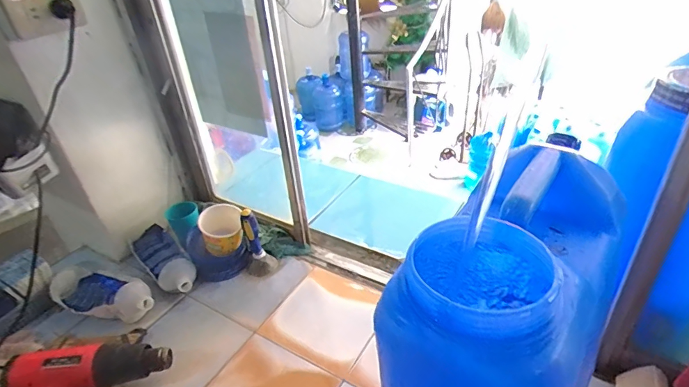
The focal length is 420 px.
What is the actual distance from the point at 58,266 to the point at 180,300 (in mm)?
374

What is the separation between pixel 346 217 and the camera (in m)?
1.180

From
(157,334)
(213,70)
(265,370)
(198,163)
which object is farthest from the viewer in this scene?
(198,163)

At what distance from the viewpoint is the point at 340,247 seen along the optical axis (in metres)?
0.989

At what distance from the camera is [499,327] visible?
0.296 m

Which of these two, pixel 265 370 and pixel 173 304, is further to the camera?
pixel 173 304

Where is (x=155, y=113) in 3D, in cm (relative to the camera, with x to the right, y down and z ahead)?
(-43.0, -18.3, 96.4)

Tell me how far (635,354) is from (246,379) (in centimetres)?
62.1

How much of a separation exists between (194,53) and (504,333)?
0.827m

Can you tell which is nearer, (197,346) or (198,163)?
(197,346)

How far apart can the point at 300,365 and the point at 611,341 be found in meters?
0.506

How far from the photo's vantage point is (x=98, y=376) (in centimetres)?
68.8

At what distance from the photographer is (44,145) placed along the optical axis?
78.1 centimetres

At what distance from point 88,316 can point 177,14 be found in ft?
2.014

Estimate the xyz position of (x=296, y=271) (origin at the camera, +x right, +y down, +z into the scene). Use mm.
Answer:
(-107, 173, 935)

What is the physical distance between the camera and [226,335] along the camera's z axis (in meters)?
0.801

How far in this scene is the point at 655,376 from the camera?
606 millimetres

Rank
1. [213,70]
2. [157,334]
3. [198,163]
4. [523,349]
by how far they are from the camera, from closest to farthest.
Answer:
[523,349]
[157,334]
[213,70]
[198,163]

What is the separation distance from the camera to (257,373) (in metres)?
0.734

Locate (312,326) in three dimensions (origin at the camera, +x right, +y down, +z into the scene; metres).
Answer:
(-0.062, 0.256, 0.814)

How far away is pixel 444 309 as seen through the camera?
0.308 m

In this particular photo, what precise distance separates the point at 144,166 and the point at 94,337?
38.6 centimetres
